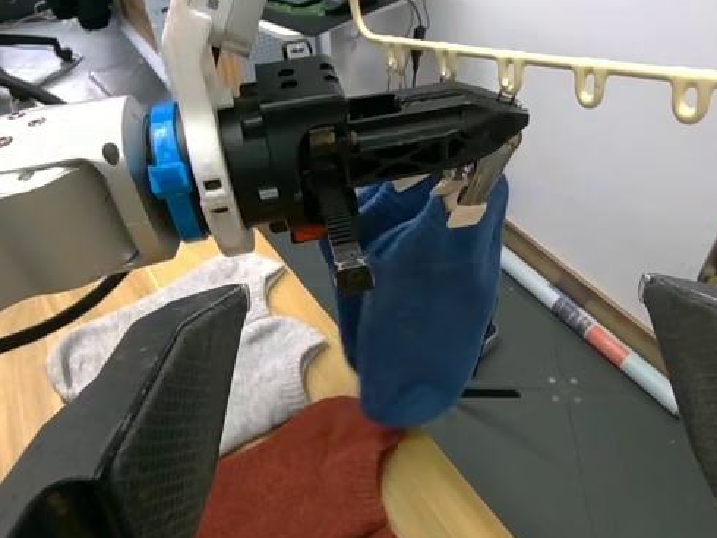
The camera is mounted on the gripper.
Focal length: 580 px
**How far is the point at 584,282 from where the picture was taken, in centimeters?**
approximately 119.2 centimeters

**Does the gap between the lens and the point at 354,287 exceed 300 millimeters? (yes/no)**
no

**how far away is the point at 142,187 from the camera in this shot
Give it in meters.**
approximately 0.187 meters

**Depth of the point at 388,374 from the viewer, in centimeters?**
approximately 34.7 centimeters

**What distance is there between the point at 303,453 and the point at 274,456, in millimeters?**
approximately 18 millimeters

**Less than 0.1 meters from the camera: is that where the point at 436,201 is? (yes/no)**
no

